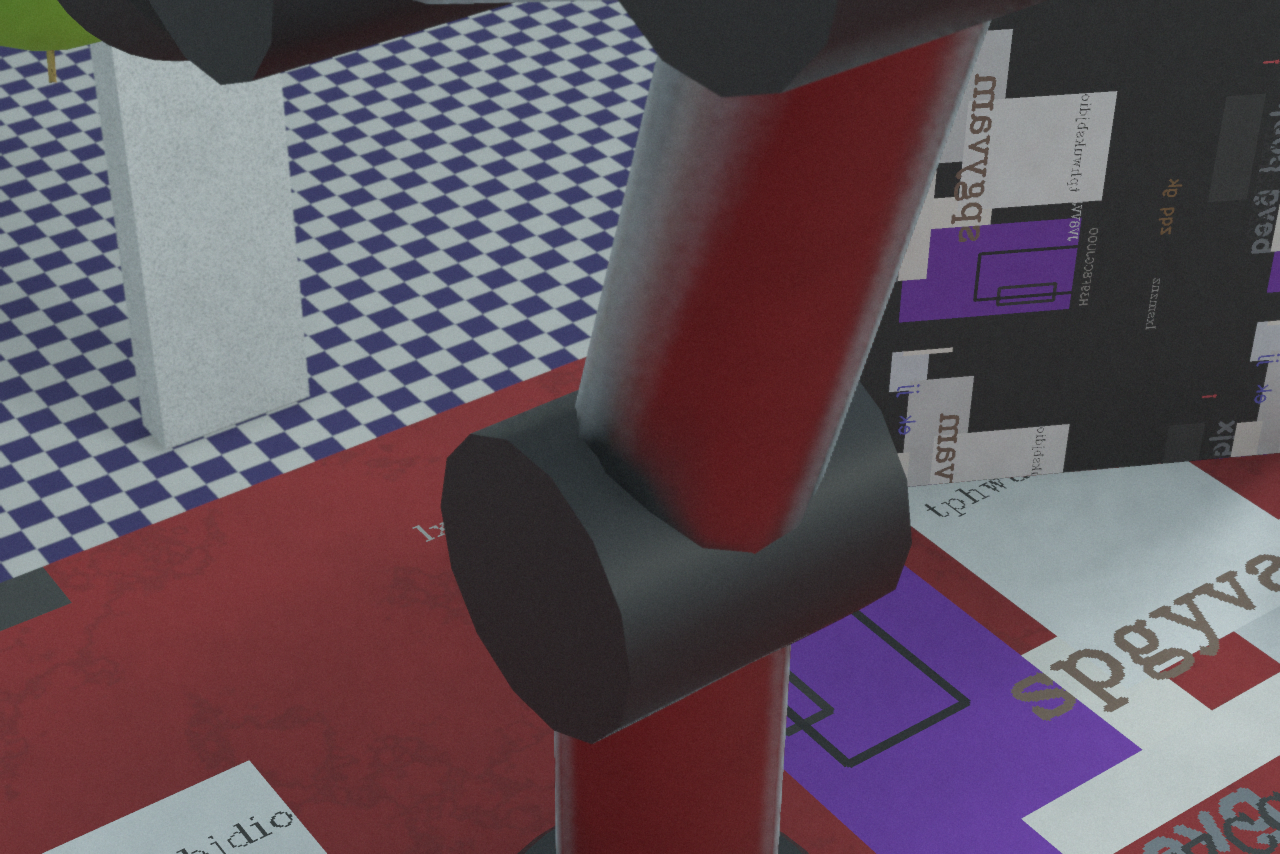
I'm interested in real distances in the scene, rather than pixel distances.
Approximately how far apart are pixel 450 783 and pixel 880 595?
207 millimetres

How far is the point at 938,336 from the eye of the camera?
2.546 ft

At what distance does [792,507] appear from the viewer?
489 mm

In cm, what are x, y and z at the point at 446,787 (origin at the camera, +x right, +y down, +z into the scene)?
(-5.8, 10.8, 68.8)

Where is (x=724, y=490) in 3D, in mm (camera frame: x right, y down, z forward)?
(17, 13, 472)

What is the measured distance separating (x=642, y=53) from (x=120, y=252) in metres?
1.021

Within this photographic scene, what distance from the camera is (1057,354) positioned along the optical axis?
78.9cm

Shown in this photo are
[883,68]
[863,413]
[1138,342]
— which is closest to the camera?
[883,68]

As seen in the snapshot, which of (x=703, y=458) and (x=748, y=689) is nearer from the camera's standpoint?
(x=703, y=458)

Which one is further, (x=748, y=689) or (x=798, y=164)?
(x=748, y=689)

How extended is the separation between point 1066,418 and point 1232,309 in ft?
0.221

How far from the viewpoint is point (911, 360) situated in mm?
780

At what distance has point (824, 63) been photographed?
14.36 inches

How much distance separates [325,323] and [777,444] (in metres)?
2.062

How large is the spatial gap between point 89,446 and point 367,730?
1.662 meters

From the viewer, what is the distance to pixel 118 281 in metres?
2.557

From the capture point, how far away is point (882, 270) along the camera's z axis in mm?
438

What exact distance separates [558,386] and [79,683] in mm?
222

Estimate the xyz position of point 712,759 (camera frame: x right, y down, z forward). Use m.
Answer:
(0.017, 0.077, 0.531)

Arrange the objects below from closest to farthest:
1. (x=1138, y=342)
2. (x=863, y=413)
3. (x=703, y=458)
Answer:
(x=703, y=458), (x=863, y=413), (x=1138, y=342)

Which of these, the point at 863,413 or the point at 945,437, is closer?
the point at 863,413

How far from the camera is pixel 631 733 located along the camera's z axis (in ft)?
1.728

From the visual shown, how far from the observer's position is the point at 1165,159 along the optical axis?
75.0 cm
